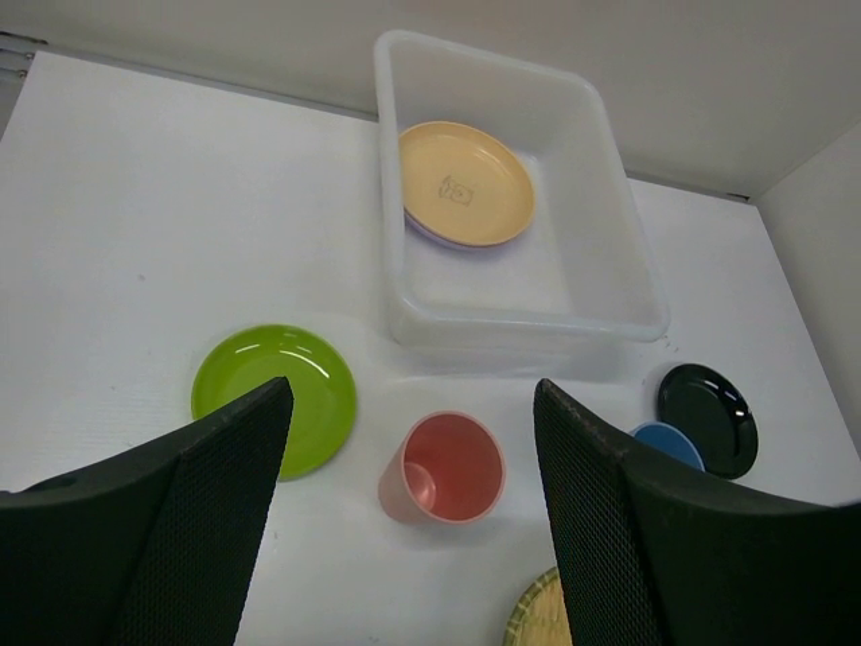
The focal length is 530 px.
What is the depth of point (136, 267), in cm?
52.6
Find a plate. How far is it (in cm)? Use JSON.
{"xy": [467, 187], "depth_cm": 69.9}
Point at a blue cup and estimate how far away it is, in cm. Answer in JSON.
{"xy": [662, 436], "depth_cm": 50.2}
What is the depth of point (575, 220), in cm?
70.3
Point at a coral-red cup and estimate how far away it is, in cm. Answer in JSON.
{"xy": [444, 477], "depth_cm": 50.7}
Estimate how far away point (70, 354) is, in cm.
47.2
